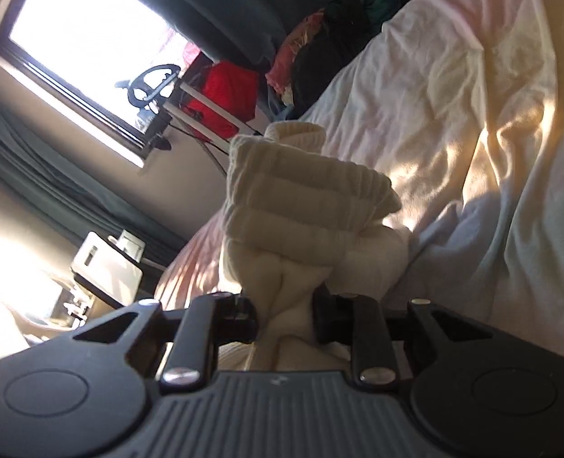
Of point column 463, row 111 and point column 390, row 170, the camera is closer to point column 463, row 111.
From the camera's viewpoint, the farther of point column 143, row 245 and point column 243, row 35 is point column 143, row 245.
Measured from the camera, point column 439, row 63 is 38.2 centimeters away.
